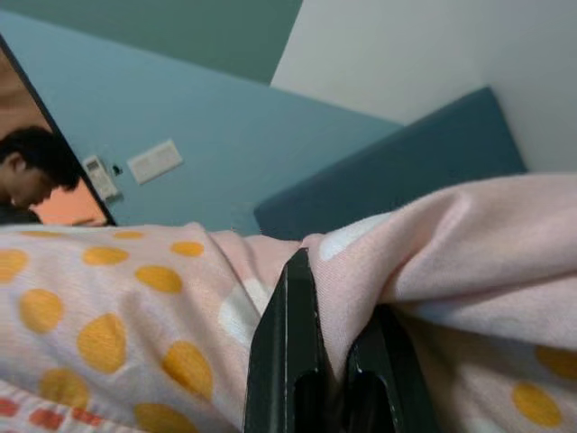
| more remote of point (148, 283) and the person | the person |
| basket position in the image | not in frame |
